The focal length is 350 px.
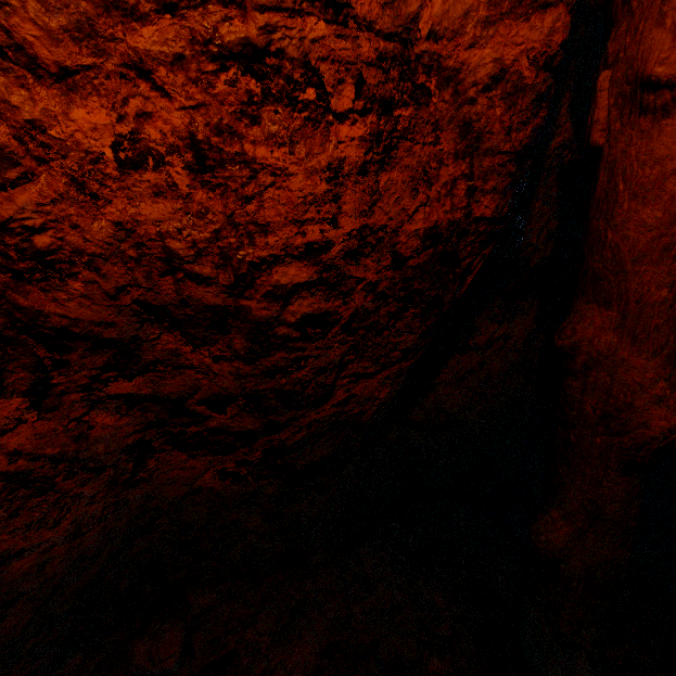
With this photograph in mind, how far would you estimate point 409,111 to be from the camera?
124 centimetres

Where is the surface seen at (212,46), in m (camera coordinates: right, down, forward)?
(-0.35, -0.82, 0.97)

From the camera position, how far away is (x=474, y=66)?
1.26 meters

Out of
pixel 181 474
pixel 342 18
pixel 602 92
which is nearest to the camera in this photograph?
pixel 342 18

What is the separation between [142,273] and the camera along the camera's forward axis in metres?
1.21

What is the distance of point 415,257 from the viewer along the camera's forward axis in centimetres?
149

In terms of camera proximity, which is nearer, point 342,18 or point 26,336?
point 342,18

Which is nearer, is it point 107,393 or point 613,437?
point 613,437

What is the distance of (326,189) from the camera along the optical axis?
119 centimetres

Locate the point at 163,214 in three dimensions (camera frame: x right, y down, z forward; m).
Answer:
(-0.57, -0.40, 1.12)

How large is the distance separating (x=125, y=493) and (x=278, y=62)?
177 centimetres

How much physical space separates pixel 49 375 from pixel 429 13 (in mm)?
1808

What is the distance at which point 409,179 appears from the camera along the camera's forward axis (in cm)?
135

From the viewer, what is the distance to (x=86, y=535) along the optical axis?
4.79 feet

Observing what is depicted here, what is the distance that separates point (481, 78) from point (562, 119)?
2.55ft

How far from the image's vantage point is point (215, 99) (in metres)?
1.02

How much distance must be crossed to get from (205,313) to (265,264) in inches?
12.1

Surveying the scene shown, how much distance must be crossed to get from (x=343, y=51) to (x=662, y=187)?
3.35 ft

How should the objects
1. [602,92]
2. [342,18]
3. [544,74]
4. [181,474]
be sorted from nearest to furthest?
[342,18] < [602,92] < [544,74] < [181,474]

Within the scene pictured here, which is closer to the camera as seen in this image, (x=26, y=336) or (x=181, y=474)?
(x=26, y=336)

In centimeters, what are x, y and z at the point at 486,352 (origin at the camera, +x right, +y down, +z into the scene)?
(96, 9, 226)

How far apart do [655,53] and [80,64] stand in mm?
1614

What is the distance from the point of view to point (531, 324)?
7.70 feet
